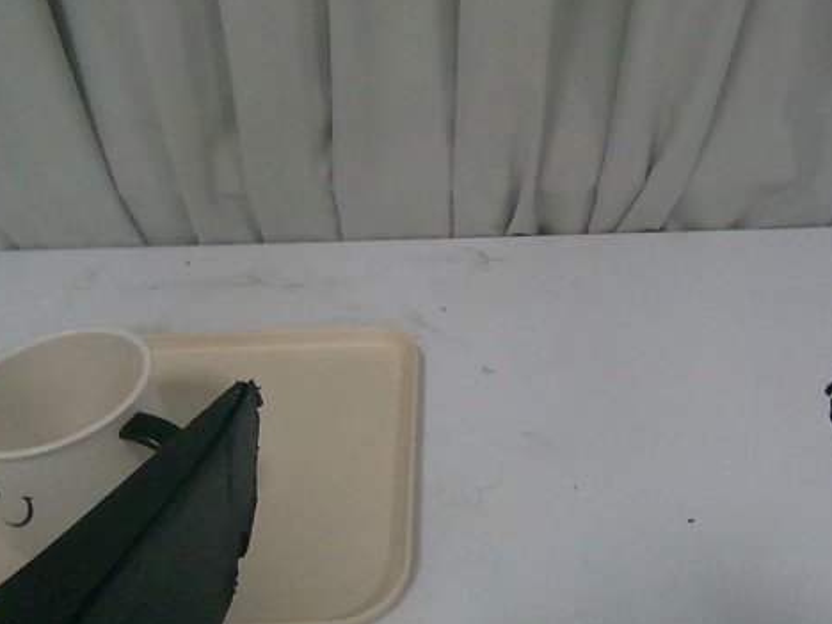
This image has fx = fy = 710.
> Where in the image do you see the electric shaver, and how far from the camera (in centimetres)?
I can't see the electric shaver here.
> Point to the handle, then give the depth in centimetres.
(143, 425), 34.0 cm
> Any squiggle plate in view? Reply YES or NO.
NO.
